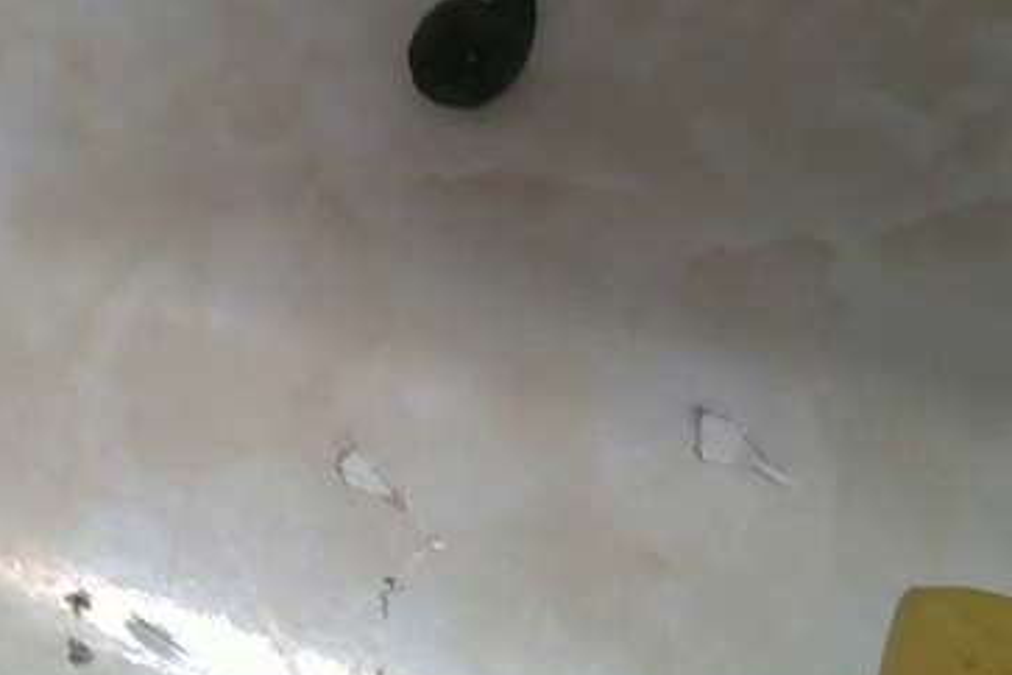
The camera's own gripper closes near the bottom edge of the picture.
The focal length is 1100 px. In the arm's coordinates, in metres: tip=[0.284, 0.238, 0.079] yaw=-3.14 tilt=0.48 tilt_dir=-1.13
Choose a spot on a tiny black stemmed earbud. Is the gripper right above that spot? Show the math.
Tiny black stemmed earbud: at (475, 23)
Going straight down, the gripper lands at: (451, 460)
Error right in the image ~ 0.004 m
Error up in the image ~ 0.062 m
Image right, in the arm's axes = (cos(yaw), sin(yaw)) = (cos(-3.14), sin(-3.14)) = (-1.000, -0.002)
Image up, in the arm's axes = (-sin(yaw), cos(yaw)) = (0.002, -1.000)
Move = error right * image right + error up * image up = 0.004 * (-1.000, -0.002) + 0.062 * (0.002, -1.000) = (-0.004, -0.062) m
Goal = tip + move = (0.284, 0.238) + (-0.004, -0.062) = (0.280, 0.176) m
Distance to move = sqrt((-0.004)**2 + (-0.062)**2) = 0.062 m
Lined up (within 0.02 m)? 0.062 >= 0.02, so no
